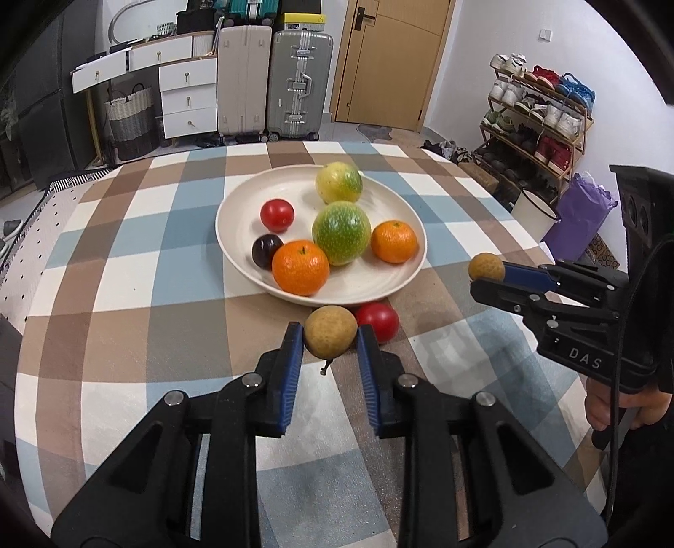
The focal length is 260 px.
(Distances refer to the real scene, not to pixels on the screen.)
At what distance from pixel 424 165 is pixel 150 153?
1806 mm

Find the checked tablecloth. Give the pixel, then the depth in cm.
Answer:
[127,295], 17.7 cm

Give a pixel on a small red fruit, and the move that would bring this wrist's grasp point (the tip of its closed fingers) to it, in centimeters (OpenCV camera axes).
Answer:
(277,215), offset (-4.8, -8.0, 10.1)

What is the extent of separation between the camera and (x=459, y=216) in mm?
341

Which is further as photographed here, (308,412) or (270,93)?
(270,93)

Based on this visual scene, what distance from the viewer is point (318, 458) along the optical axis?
12.6 cm

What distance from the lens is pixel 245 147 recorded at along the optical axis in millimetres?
387

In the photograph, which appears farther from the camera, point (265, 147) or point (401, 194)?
point (265, 147)

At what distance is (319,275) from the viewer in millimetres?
188

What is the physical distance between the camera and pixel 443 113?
229.4 cm

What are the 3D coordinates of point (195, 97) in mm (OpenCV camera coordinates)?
(-852, -1061, 1226)

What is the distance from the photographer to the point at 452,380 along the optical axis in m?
0.17

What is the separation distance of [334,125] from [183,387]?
240.7 cm

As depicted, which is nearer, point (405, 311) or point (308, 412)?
point (308, 412)

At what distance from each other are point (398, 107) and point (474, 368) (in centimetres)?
286.8

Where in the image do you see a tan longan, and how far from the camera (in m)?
[331, 331], 0.118 m

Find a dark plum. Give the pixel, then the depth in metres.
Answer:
(266, 251), 0.204 metres

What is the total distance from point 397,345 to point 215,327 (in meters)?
0.14

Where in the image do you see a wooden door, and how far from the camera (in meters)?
(392, 63), 1.942 meters

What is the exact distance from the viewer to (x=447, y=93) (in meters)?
2.16

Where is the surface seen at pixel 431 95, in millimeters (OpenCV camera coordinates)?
(1155, -1923, 2317)

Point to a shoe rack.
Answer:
[539,114]

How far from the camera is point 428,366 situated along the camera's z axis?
0.584ft
